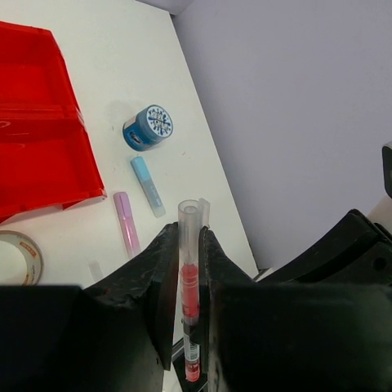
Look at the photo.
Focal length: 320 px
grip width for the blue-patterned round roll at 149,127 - 6.2 cm
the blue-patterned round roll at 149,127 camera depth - 55.2 cm
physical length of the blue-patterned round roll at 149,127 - 9.3 cm
